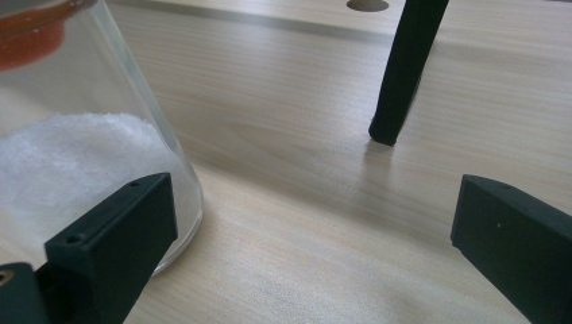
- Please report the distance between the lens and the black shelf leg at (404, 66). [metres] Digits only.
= 0.132
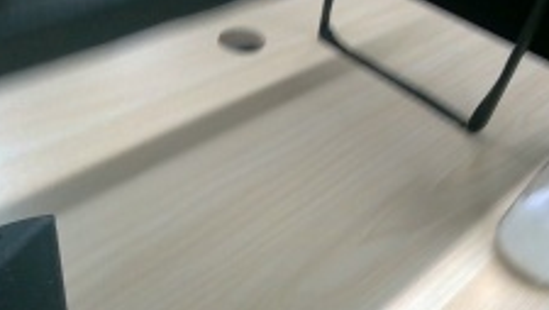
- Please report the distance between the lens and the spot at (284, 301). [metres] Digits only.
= 0.341
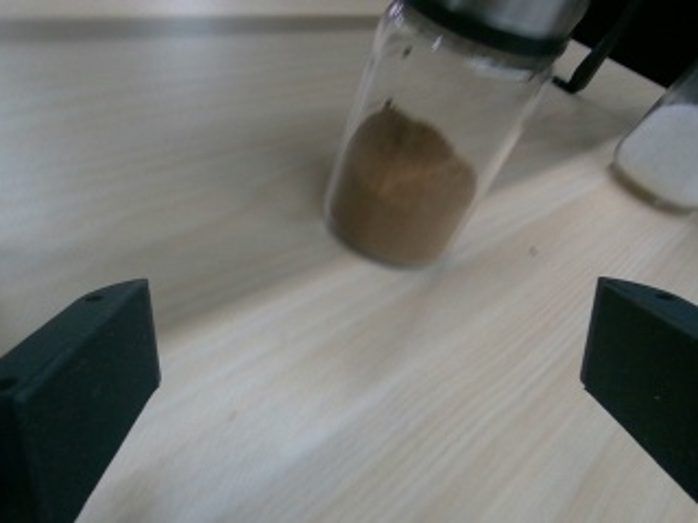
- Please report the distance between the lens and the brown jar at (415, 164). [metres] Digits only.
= 0.212
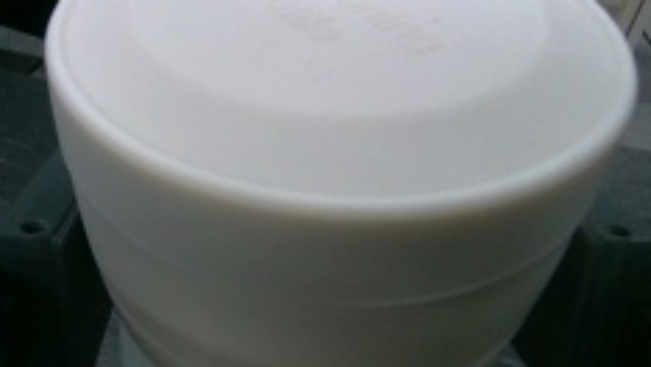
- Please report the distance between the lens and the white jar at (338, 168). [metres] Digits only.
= 0.053
